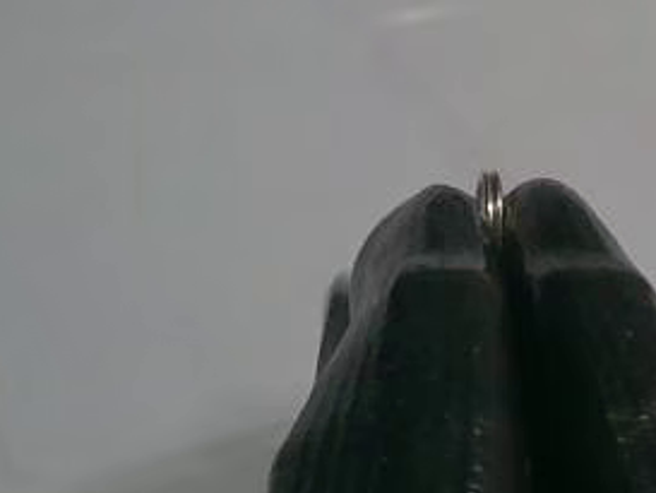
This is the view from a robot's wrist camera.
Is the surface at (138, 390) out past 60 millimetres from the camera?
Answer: Yep.
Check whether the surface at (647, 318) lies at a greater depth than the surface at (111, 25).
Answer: Nope.
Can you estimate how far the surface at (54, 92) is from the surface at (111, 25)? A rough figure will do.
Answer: Roughly 30 millimetres.
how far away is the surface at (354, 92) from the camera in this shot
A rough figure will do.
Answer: Roughly 218 millimetres.
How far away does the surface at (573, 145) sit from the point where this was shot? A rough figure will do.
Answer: Roughly 207 millimetres.
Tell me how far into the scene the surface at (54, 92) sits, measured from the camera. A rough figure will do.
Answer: Roughly 213 millimetres.
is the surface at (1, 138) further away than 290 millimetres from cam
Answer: Nope.
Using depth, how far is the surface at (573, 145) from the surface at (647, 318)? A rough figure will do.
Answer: Roughly 144 millimetres.
